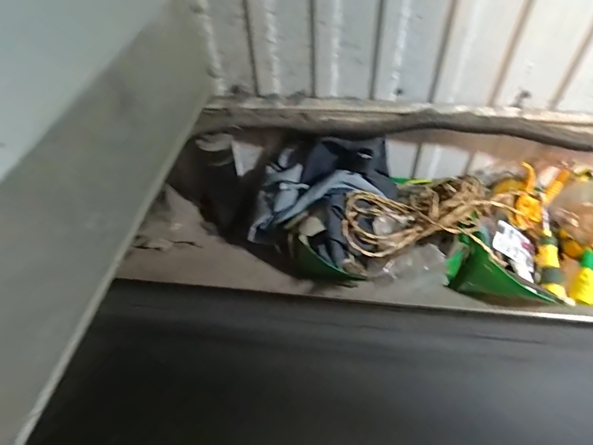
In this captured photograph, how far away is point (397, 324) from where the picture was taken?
749 mm

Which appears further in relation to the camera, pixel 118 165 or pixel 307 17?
pixel 307 17

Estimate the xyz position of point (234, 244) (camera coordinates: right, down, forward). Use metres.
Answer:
(-0.148, 0.053, 0.917)

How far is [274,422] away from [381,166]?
0.530 metres

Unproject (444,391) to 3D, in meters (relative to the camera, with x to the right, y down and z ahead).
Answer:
(0.267, 0.304, 0.682)

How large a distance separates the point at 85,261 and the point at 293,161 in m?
0.577

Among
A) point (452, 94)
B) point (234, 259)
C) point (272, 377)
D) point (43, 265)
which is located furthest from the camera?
point (234, 259)

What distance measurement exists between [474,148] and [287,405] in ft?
1.986

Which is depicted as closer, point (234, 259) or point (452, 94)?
point (452, 94)

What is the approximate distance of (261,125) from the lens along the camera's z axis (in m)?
0.761

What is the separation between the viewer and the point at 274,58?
2.176ft

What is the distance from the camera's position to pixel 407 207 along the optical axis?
0.778 metres

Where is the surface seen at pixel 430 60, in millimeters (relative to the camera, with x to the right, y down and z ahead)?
(217, -262, 615)

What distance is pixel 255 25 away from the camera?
0.616 meters

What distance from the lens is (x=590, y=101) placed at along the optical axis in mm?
629

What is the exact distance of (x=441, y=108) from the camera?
2.176ft

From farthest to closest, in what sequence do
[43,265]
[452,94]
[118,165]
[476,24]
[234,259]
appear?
[234,259] > [452,94] > [476,24] > [118,165] > [43,265]

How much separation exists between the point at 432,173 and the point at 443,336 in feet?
1.080

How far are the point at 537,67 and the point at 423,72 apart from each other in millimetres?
177

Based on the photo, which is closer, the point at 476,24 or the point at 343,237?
the point at 476,24

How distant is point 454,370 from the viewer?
69.1 centimetres

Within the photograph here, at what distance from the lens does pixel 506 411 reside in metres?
0.641

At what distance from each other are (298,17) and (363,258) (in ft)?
1.397
